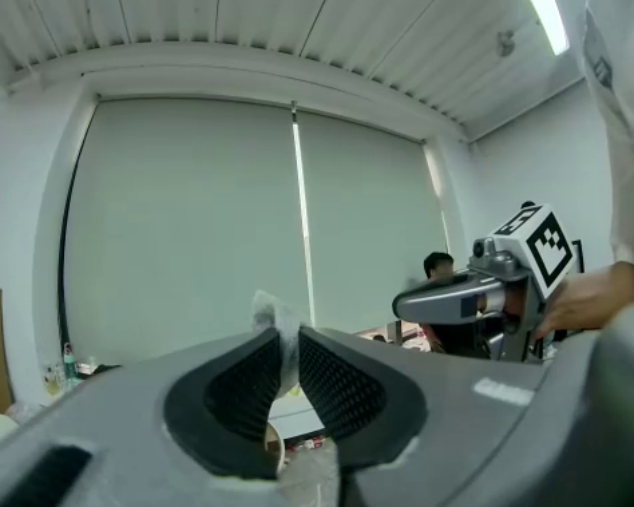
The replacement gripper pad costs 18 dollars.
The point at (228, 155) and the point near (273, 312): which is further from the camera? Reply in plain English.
Of the point at (228, 155) and the point near (273, 312), the one sitting further away is the point at (228, 155).
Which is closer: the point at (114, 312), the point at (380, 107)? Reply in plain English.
Looking at the point at (114, 312) and the point at (380, 107), what sits nearer the lens is the point at (114, 312).
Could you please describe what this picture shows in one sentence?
A gripper's dark, textured fingers are seen up close in a white-walled room with large pale window blinds, while a hand on the right holds another device with a black-and-white marker on it.
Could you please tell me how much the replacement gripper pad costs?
The replacement gripper pad costs 18 dollars.
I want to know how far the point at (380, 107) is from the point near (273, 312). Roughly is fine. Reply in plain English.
The point at (380, 107) and the point near (273, 312) sit about 91 inches from each other.
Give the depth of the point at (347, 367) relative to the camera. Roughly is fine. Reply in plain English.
Along the camera's viewing axis, the point at (347, 367) is 3 inches out.
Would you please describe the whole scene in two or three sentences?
The view looks past two dark, textured gripper fingers that meet around a piece of translucent, whitish material. Behind them are large pale blinds, white walls and a ridged white ceiling with a bright light. On the right, a hand holds a grey device with a black-and-white square marker, and a person with dark hair is partly visible in the background.
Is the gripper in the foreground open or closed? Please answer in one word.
Closed
